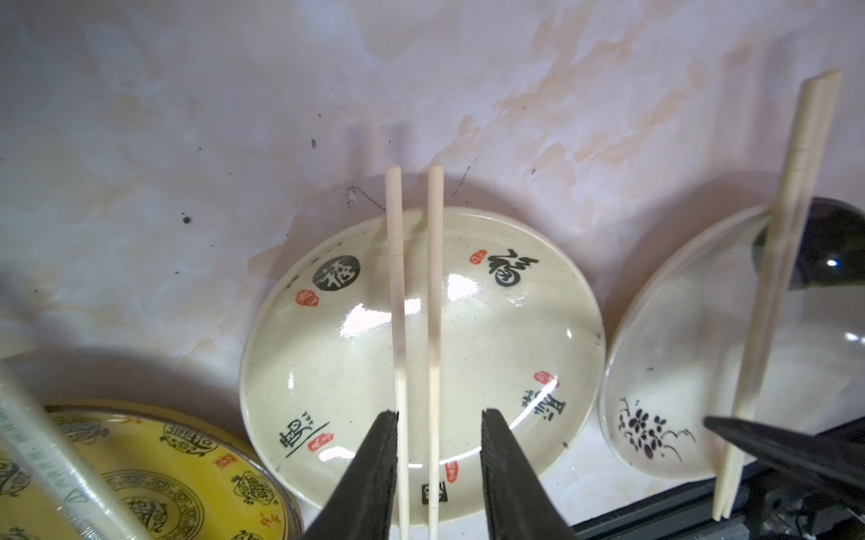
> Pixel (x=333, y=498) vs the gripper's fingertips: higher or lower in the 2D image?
Pixel (x=333, y=498) is lower in the 2D image.
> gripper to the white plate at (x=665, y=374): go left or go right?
Relative to my fingers, the white plate at (x=665, y=374) is on my right.
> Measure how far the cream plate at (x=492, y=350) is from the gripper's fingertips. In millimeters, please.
The cream plate at (x=492, y=350) lies roughly 55mm from the fingertips.
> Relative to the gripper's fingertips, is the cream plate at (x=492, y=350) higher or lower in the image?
In the image, the cream plate at (x=492, y=350) appears higher than the gripper's fingertips.
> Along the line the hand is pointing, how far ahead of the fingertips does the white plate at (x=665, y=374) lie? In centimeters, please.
The forward offset of the white plate at (x=665, y=374) from the gripper's fingertips along the approach axis is 5.9cm.
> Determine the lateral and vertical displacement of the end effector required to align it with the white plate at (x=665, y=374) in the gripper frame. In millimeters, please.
Aligning the claw with the white plate at (x=665, y=374) in gripper coordinates takes 126mm right and 40mm down.
